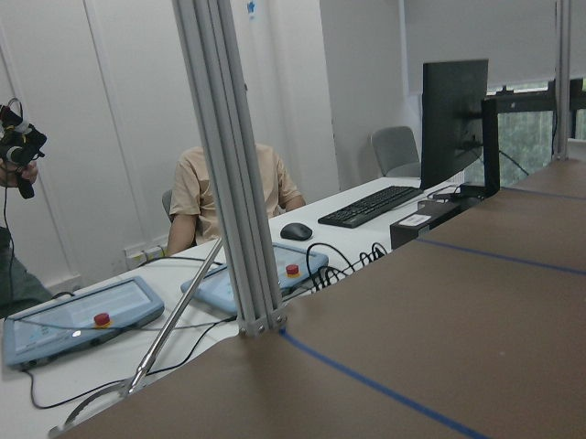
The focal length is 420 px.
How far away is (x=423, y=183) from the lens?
3.501ft

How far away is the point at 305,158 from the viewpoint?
8.660 feet

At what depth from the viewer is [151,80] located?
2360 millimetres

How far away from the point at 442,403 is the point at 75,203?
2.211 metres

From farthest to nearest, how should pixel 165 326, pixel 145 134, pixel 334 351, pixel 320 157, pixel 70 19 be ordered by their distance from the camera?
pixel 320 157 > pixel 145 134 > pixel 70 19 > pixel 165 326 > pixel 334 351

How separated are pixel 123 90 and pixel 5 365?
1807 mm

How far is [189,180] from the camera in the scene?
1.733m

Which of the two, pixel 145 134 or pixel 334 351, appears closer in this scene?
pixel 334 351

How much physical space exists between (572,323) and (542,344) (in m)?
0.065

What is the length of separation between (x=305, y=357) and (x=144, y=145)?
212.0 centimetres

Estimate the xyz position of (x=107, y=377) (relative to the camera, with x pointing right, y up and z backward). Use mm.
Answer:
(-312, -263, -715)

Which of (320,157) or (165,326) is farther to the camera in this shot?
(320,157)

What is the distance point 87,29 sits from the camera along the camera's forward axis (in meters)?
2.129

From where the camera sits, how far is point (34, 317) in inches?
37.19

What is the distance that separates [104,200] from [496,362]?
2.223 m

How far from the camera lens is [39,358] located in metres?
0.776

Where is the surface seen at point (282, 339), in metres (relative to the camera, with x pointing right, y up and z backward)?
(-0.014, -0.160, -0.571)

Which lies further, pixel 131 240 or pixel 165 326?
pixel 131 240

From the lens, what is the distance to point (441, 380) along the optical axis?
1.510 ft

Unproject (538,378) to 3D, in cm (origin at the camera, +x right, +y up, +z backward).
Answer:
(25.8, -16.5, -44.4)

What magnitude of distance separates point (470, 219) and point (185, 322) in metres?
0.639

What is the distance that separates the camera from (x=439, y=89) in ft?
3.399

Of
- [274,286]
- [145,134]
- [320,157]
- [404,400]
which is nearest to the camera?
[404,400]
